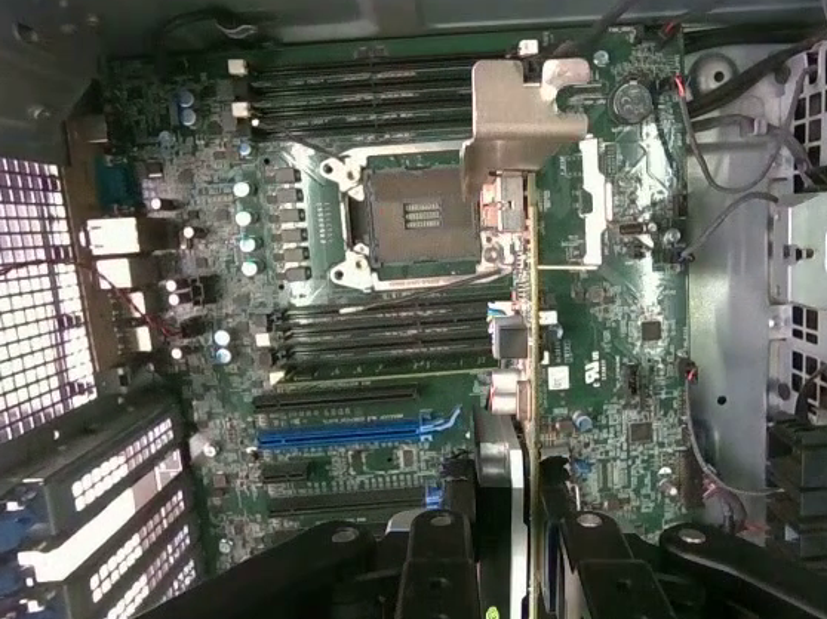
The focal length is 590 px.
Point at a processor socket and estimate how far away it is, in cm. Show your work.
Location: (420, 216)
Opposite edges: (408, 143), (419, 289)
Span in pixels = √((419 − 408)² + (289 − 143)²) = 146 px
Actual span ≈ 7.7 cm
Distance = focal length × actual span ÷ span in pixels = 590 × 7.7 ÷ 146 = 31.1 cm
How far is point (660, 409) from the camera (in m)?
0.332
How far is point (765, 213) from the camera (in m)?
0.334
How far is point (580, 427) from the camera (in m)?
0.327
